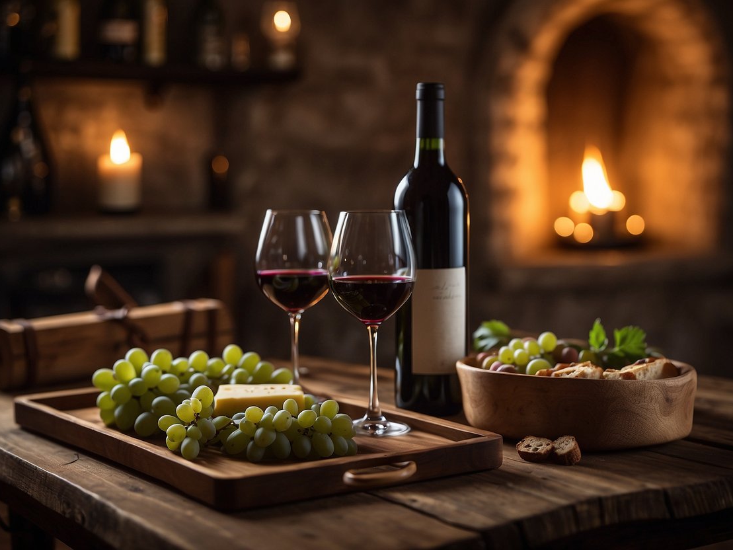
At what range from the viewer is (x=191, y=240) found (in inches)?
124

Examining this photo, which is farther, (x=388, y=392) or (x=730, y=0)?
(x=730, y=0)

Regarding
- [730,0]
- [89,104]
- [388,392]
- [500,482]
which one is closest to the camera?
[500,482]

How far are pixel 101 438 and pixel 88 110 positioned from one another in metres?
2.23

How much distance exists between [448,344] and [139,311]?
64 centimetres

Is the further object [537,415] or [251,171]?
[251,171]

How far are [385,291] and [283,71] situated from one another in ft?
7.20

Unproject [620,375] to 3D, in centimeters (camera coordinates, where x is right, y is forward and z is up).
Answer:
(28, 103, -11)

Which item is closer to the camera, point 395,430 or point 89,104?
point 395,430

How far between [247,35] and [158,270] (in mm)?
862

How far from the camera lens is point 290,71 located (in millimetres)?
3101

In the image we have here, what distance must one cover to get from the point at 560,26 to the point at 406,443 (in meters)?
2.89

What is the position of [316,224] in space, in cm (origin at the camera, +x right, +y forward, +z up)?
(-7, 123, 7)

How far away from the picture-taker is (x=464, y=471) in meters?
0.93

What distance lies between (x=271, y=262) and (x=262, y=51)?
2.18 metres

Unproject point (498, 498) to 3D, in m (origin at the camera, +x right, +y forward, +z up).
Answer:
(0.12, 0.85, -0.20)

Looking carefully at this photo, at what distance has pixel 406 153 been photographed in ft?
11.5

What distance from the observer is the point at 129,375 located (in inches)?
44.1

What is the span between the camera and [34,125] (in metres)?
2.78

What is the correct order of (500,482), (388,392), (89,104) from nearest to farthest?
(500,482), (388,392), (89,104)

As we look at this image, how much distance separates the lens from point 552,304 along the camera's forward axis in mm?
3687

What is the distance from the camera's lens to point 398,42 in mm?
3476

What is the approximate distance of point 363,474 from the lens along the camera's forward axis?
0.88 metres
